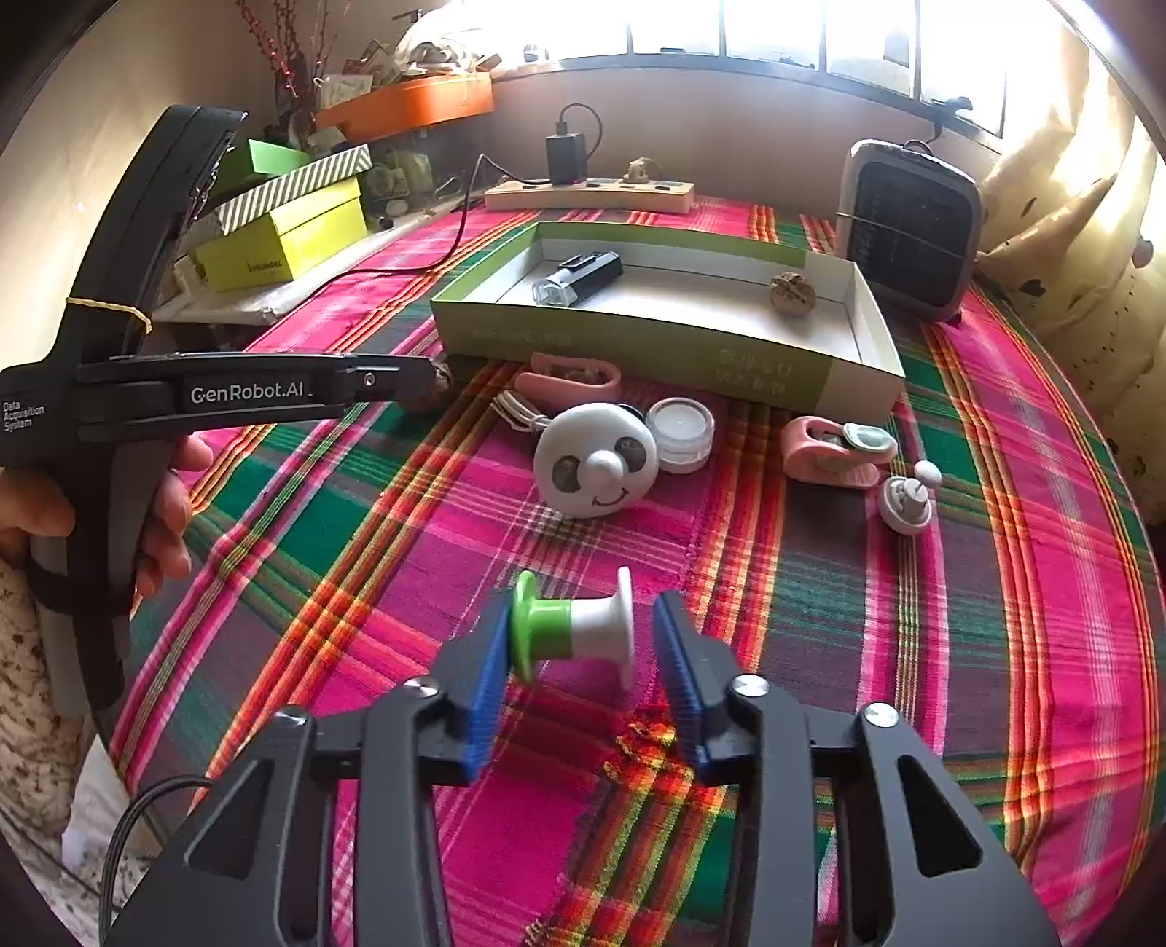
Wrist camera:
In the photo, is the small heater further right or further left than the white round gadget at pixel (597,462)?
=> Right
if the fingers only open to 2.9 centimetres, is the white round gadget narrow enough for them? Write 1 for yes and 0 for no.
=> 0
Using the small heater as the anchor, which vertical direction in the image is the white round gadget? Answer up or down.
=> Down
